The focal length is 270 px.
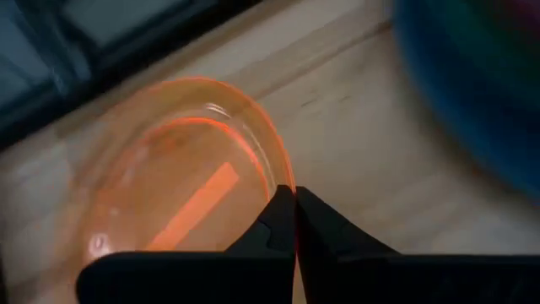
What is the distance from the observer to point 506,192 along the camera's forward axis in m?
0.13

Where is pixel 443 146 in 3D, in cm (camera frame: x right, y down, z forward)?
(8.7, -0.4, 13.8)

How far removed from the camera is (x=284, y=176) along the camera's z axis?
14.4cm

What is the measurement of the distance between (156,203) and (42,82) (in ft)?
0.40

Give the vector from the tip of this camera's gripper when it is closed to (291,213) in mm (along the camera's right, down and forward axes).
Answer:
(-4, -2, -30)

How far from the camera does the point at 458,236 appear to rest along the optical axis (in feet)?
0.42

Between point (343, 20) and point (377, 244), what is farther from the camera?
point (343, 20)

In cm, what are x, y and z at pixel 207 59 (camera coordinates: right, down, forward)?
(-4.2, -6.2, 17.6)

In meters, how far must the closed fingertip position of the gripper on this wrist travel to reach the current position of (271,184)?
0.03

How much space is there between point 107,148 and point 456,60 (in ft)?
0.67

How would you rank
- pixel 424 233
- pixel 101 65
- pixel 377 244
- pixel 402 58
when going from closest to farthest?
pixel 377 244, pixel 424 233, pixel 402 58, pixel 101 65

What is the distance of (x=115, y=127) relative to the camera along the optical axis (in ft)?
0.57

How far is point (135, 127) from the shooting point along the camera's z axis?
16.8 cm

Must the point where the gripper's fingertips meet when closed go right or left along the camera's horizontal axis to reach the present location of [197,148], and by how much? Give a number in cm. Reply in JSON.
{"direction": "left", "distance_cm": 5.2}

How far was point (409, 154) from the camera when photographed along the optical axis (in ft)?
0.46

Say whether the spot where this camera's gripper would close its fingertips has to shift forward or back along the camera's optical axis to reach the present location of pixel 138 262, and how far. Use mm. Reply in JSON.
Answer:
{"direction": "back", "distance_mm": 75}

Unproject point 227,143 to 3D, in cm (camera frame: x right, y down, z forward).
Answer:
(-2.4, -0.6, 14.9)

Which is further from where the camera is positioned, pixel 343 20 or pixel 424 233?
pixel 343 20

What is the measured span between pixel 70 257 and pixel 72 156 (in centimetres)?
6.3

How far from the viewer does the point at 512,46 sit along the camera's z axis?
13.6 cm

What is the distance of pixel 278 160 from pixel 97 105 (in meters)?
0.13

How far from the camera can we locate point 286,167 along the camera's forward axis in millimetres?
148

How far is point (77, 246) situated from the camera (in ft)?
0.52

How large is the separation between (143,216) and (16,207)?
0.10 metres

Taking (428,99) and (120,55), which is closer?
(428,99)

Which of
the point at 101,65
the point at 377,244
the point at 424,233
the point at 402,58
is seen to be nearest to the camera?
the point at 377,244

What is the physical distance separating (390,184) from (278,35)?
0.11 meters
